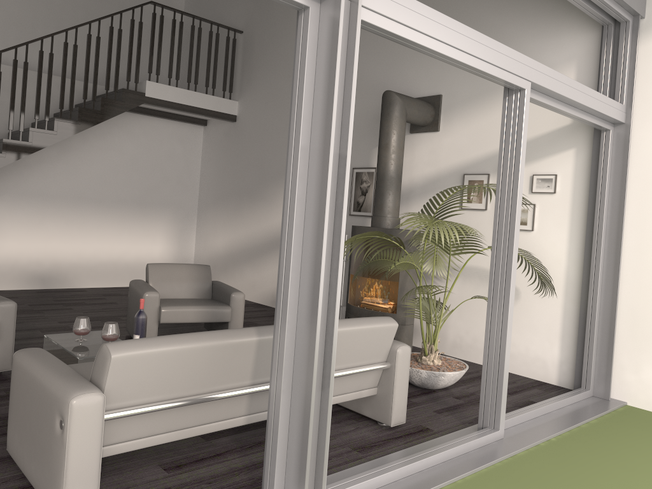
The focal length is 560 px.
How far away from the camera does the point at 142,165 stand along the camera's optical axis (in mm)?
8831

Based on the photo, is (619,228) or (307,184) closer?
(307,184)

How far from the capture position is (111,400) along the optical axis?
2.35 meters

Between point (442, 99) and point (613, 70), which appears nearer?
point (613, 70)

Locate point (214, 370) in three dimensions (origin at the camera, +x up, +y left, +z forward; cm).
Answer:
(-69, 52, 266)

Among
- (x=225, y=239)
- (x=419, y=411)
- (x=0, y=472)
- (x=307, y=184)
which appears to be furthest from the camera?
(x=225, y=239)

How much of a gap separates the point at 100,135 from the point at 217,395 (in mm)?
6692

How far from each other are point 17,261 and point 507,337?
6.83 metres

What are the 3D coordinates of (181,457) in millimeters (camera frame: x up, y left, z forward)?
(-1216, 747, 2922)

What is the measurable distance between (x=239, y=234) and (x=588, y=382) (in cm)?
541

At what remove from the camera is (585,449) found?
11.3ft

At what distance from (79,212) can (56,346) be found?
4743 millimetres

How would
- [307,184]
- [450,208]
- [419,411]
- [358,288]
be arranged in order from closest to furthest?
[307,184] → [419,411] → [450,208] → [358,288]

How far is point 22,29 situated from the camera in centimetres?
849

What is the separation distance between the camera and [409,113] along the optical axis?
224 inches

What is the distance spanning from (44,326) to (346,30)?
473 cm

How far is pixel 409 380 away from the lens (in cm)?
446

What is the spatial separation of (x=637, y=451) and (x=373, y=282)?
9.81 feet

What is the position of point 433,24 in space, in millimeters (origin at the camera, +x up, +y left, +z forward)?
(975, -531, 2776)

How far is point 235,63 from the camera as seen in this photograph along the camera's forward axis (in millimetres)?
8889

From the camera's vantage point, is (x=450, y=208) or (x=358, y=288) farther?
(x=358, y=288)

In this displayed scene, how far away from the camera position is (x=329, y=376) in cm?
238

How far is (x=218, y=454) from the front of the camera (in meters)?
2.99
